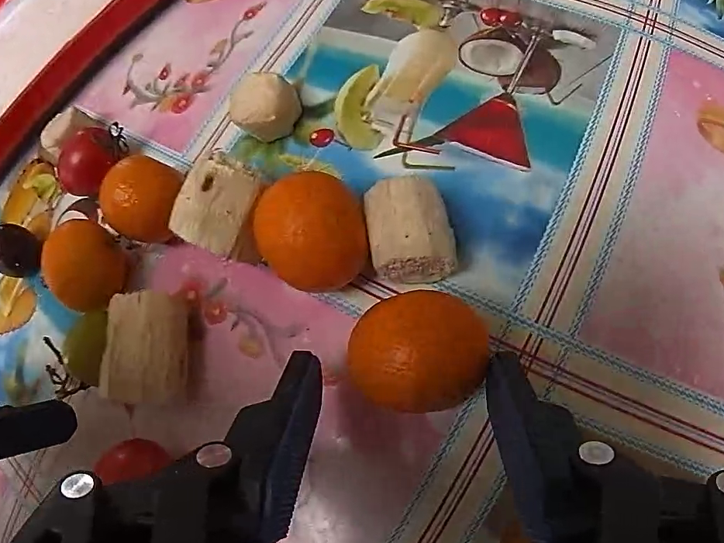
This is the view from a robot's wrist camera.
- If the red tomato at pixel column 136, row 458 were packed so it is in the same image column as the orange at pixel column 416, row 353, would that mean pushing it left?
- no
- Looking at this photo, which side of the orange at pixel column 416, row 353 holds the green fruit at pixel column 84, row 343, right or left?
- left
